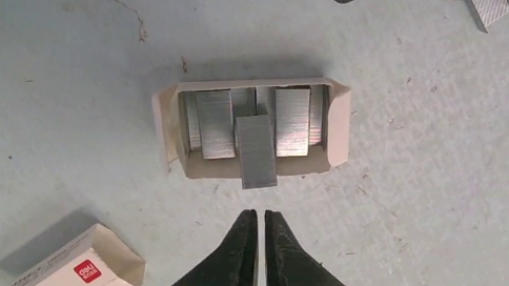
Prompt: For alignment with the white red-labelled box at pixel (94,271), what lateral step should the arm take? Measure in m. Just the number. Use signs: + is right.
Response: -0.065

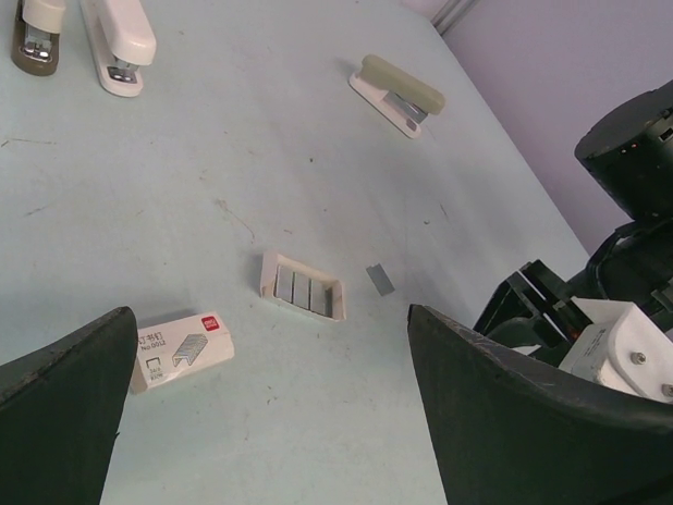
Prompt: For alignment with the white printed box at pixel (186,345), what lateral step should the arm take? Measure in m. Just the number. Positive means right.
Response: -0.045

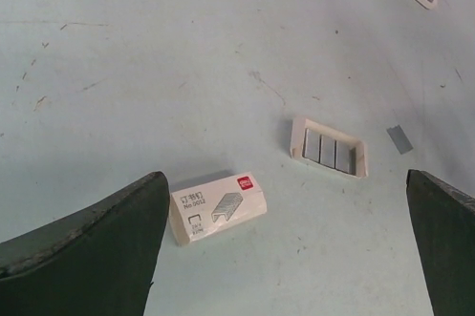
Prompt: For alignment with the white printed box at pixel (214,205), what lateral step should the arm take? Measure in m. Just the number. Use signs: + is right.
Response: -0.043

